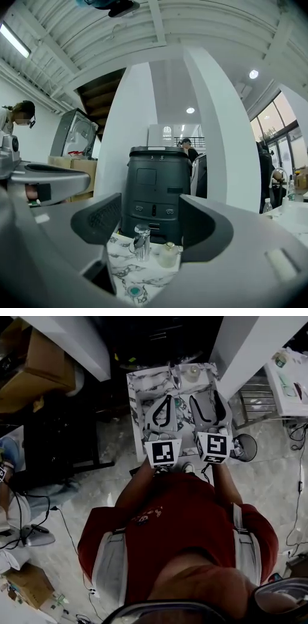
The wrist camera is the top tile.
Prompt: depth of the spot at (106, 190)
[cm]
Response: About 67.0 cm from the camera.

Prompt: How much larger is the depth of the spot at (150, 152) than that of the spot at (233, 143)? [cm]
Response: Roughly 36.6 cm.

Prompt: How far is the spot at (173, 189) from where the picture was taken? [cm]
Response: Its depth is about 63.6 cm.

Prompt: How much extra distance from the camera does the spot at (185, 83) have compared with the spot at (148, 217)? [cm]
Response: The spot at (185, 83) sits 305.0 cm further back.

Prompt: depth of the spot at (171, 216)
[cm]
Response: Maybe 58.4 cm.

